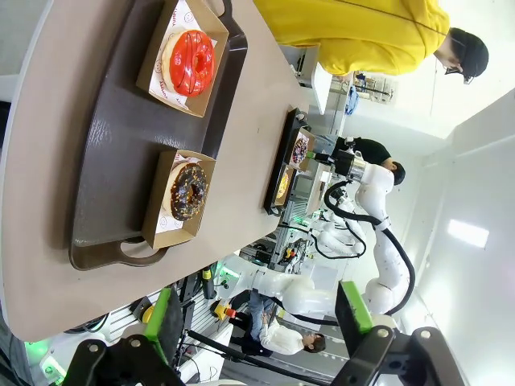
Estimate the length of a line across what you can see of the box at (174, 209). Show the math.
Real size ≈ 15.1 cm
Opposite edges: (166, 246), (189, 151)
Apparent size = √((189 - 166)² + (246 - 151)²) = 98 px
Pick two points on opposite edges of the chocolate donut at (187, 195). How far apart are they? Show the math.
Real size ≈ 8.9 cm
Opposite edges: (179, 219), (193, 163)
Apparent size = √((193 - 179)² + (219 - 163)²) = 58 px
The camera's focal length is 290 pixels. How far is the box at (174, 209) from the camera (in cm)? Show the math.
Distance from the camera = focal length · real size / apparent size = 290 · 15.1 / 98 = 44.7 cm
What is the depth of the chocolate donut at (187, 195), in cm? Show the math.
Distance from the camera = focal length · real size / apparent size = 290 · 8.9 / 58 = 44.5 cm
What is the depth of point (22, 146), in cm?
20.1
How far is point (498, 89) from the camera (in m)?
2.728
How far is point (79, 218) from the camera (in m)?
0.289
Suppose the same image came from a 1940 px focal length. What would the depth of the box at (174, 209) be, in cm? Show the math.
Distance from the camera = focal length · real size / apparent size = 1940 · 15.1 / 98 = 298.9 cm
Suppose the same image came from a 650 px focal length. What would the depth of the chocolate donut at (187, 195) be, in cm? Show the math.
Distance from the camera = focal length · real size / apparent size = 650 · 8.9 / 58 = 99.7 cm
